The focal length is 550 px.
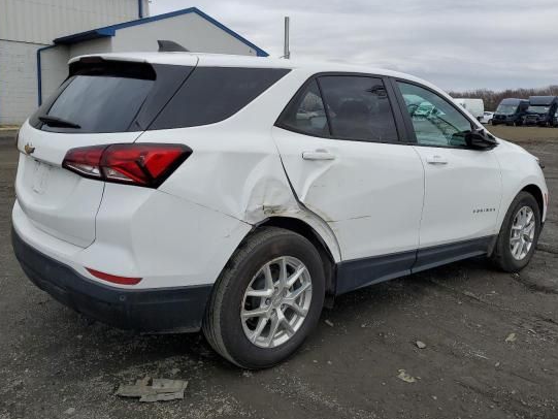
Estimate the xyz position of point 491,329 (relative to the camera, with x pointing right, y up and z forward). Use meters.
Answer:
(1.48, -0.84, 3.86)

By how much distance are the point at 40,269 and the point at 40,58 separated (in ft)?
76.7

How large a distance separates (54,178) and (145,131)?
0.64m

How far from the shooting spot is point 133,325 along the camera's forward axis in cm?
277

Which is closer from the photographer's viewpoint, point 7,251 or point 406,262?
point 406,262

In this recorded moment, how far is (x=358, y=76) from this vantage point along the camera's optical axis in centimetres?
376

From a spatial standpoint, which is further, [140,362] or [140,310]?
[140,362]

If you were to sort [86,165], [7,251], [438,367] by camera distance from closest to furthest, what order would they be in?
[86,165] < [438,367] < [7,251]

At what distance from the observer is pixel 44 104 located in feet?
11.5

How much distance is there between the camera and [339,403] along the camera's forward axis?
2.91 metres

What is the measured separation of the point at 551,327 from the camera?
12.8 ft

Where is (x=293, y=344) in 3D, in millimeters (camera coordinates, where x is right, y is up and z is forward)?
(87, -803, 3320)

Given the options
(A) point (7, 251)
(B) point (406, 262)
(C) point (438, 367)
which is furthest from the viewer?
(A) point (7, 251)

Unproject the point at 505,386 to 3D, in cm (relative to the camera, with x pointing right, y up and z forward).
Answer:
(128, -100, 312)

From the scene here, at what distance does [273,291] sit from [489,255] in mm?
2586

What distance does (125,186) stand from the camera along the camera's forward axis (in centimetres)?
265

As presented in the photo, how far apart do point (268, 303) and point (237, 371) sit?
441 millimetres

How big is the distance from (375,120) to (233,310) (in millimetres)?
1668

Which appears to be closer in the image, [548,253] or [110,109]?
[110,109]

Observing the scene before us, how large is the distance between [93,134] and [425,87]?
259cm

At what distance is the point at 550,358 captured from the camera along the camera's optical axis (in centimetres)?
344

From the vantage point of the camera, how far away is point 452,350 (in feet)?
11.6

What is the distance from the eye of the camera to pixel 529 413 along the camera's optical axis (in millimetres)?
2856
